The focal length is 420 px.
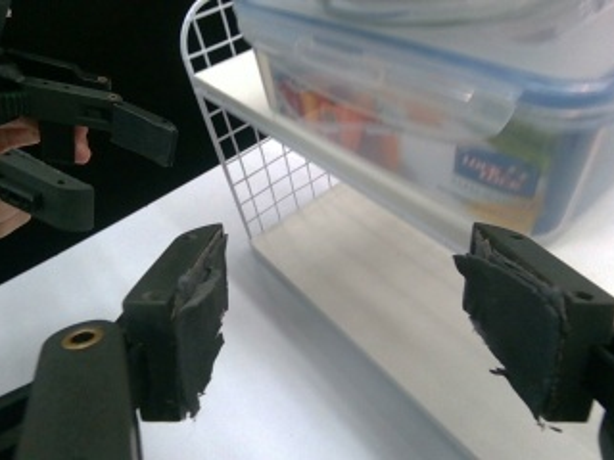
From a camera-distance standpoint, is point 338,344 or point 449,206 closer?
point 449,206

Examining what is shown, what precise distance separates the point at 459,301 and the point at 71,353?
343 millimetres

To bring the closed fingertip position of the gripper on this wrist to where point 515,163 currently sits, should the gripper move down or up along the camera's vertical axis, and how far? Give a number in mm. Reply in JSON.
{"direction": "up", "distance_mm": 29}

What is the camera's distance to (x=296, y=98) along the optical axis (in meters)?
0.226

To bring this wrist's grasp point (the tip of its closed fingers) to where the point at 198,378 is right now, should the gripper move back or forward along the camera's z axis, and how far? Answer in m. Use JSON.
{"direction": "back", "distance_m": 0.032}

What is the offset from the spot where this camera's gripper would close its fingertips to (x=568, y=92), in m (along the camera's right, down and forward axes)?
(0.062, -0.044, 0.001)

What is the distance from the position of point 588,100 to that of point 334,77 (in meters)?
0.099

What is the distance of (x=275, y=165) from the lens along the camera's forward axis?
571 mm

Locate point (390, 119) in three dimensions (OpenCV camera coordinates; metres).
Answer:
(0.035, -0.046, 0.172)

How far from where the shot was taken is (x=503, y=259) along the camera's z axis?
87 mm

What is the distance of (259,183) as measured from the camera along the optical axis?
1.811ft

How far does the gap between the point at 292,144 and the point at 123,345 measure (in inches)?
7.99

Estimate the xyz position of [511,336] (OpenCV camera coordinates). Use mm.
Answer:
(41, 22, 83)

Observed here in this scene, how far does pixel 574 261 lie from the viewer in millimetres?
151

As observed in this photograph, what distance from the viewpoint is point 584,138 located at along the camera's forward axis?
0.398ft

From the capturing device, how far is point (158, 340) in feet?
0.230

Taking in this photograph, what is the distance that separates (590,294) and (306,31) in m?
0.155

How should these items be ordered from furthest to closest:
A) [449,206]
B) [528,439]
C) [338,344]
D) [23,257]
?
[23,257], [338,344], [528,439], [449,206]

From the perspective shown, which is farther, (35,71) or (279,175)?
(279,175)

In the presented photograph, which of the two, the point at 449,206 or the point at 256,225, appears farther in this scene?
the point at 256,225

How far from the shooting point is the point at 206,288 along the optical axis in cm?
8.3

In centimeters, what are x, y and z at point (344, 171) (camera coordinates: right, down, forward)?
(2.0, -3.1, 22.1)

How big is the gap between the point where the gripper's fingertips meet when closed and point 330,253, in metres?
0.314

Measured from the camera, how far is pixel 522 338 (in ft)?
0.261

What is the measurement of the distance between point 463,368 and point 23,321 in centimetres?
44.3

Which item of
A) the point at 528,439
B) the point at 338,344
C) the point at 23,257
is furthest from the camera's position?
the point at 23,257

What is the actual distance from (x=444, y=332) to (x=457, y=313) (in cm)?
2.3
